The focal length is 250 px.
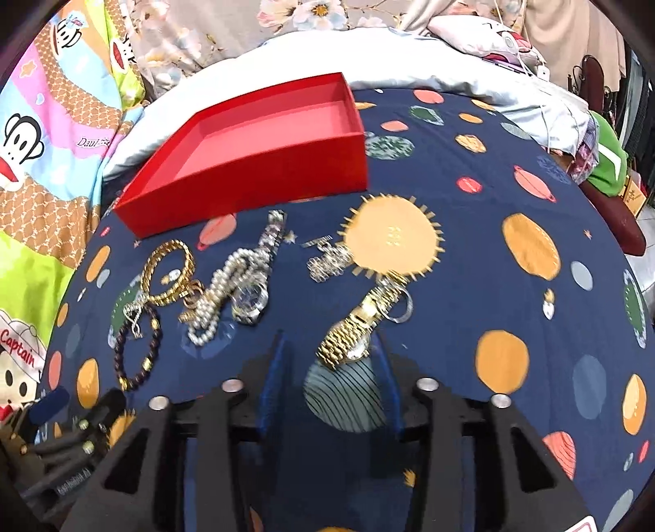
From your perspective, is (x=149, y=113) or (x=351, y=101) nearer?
(x=351, y=101)

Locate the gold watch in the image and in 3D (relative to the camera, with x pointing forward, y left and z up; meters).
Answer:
(351,332), at (0.128, -0.012, -0.029)

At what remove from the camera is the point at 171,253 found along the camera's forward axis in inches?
7.66

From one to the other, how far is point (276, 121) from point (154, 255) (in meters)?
0.244

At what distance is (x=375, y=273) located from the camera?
0.495ft

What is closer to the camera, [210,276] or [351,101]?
[210,276]

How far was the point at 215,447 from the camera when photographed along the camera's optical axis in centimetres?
5.0

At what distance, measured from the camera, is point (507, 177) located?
0.182 metres

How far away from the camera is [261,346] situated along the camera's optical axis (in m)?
0.138

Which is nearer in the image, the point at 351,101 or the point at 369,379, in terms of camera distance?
the point at 369,379

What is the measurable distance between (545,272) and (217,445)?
199 mm

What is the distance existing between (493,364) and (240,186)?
0.205 meters

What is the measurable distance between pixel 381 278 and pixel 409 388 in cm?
8.1

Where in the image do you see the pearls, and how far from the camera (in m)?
(217,294), 0.148 m

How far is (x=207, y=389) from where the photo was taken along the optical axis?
12.7 cm

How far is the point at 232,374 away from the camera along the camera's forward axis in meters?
0.130

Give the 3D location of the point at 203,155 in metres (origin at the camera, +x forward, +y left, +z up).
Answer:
(0.294, 0.175, 0.167)

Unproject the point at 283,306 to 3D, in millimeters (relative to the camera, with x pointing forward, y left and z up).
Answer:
(150, 27, -18)

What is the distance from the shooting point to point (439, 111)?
27.1 cm
